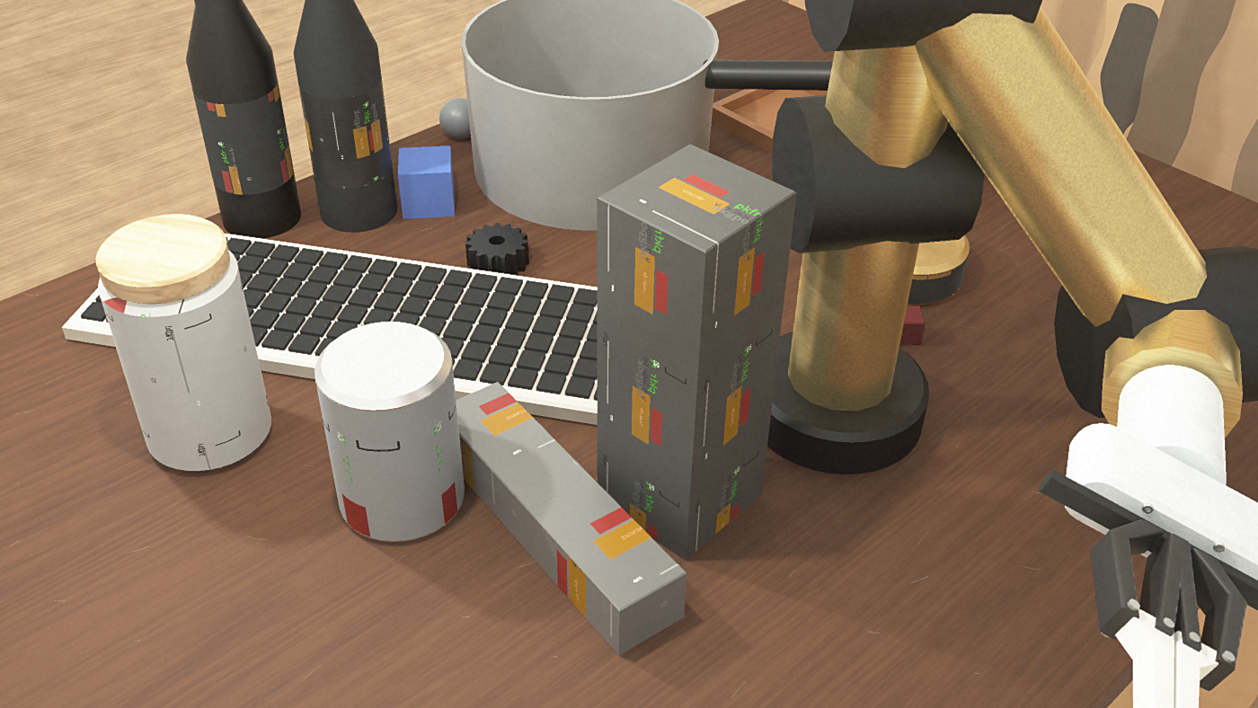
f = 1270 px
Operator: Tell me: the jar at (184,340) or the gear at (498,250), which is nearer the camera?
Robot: the jar
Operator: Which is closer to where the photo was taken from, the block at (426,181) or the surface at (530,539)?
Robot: the surface at (530,539)
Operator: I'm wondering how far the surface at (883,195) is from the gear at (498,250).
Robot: 348 millimetres
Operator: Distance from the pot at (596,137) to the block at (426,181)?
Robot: 142 millimetres
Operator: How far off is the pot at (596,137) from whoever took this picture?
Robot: 930 millimetres
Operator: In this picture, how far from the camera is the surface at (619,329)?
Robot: 663 millimetres
